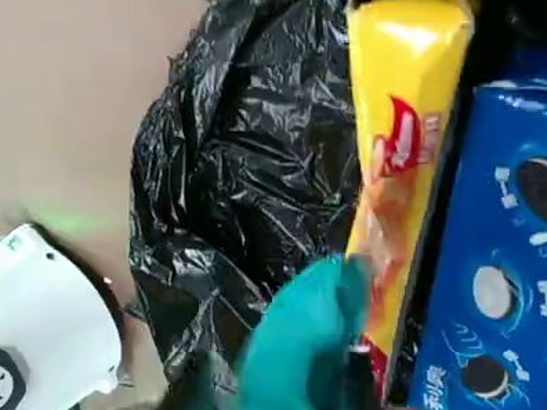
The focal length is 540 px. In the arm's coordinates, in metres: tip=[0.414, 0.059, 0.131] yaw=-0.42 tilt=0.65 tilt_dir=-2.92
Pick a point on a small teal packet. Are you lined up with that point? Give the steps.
Small teal packet: at (285, 396)
Where the gripper would land, going straight down: (279, 378)
Gap right in the image ~ 0.006 m
Gap up in the image ~ 0.002 m
Image right, in the arm's axes = (cos(yaw), sin(yaw)) = (cos(-0.42), sin(-0.42)) = (0.913, -0.408)
Image up, in the arm's axes = (-sin(yaw), cos(yaw)) = (0.408, 0.913)
Move = gap right * image right + gap up * image up = 0.006 * (0.913, -0.408) + 0.002 * (0.408, 0.913) = (0.006, -0.001) m
Target = tip + move = (0.414, 0.059) + (0.006, -0.001) = (0.420, 0.058) m
Distance to move = sqrt(0.006**2 + (-0.001)**2) = 0.006 m
Lined up (within 0.02 m)? 0.006 < 0.02, so yes
